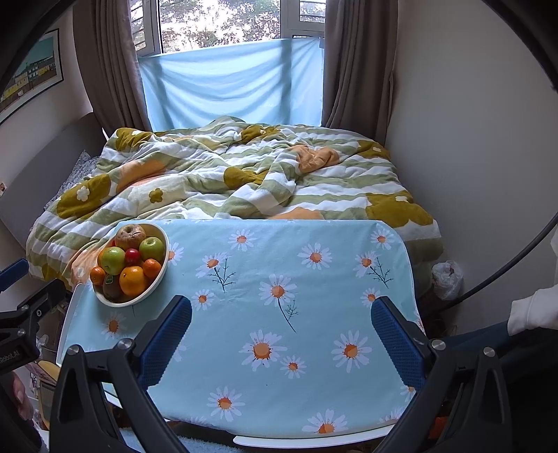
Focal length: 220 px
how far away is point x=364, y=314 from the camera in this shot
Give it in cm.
31.5 centimetres
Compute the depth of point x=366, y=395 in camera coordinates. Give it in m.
0.229 metres
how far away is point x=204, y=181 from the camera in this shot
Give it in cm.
79.1 centimetres
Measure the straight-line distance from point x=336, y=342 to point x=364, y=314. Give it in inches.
2.7 inches
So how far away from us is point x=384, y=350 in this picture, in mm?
273 millimetres
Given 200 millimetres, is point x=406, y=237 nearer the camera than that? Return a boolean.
false
